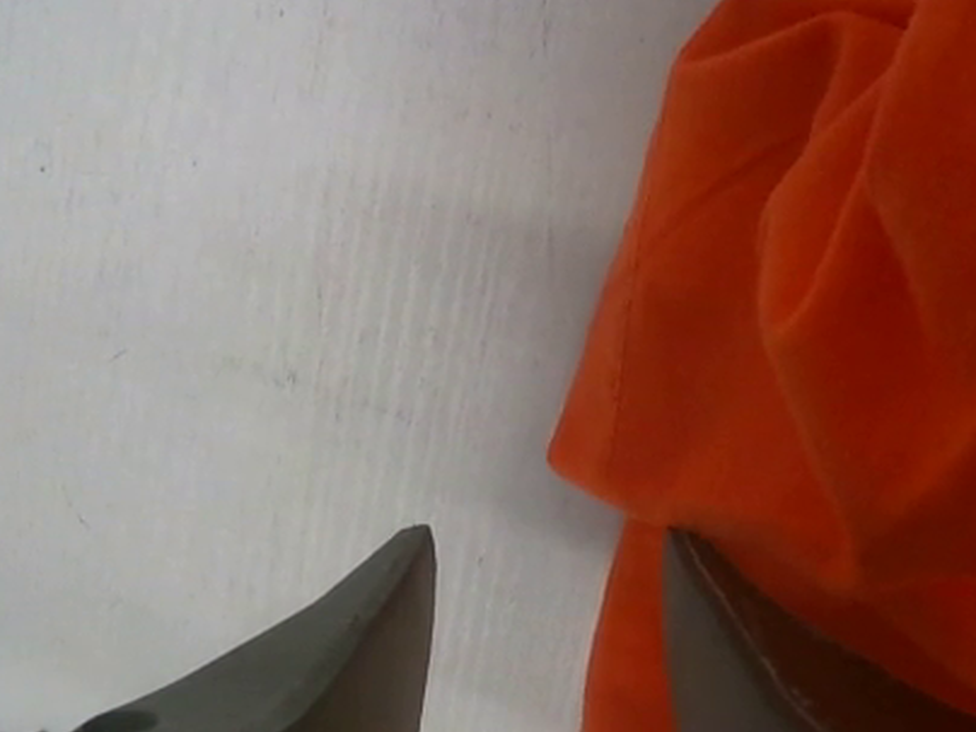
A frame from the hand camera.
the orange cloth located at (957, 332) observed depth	8 cm
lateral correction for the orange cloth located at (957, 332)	Right: 3 cm
